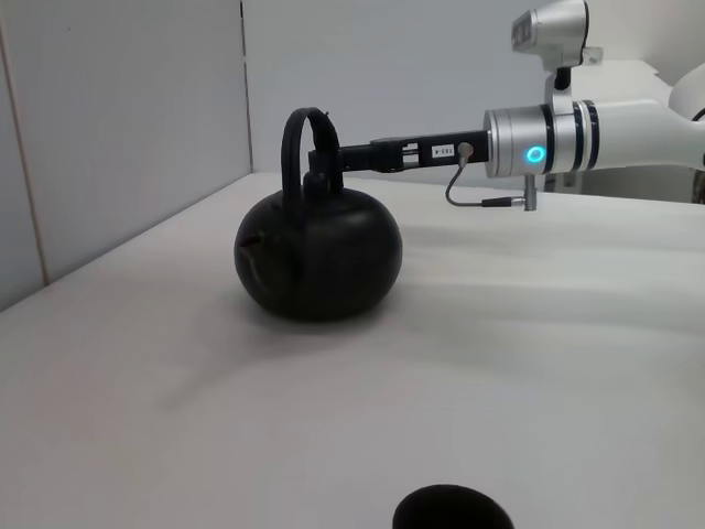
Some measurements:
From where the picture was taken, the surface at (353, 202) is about 51.4 centimeters away.
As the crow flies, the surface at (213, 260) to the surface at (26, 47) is 23.6 centimeters.
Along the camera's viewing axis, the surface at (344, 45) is 84.5 centimeters out.
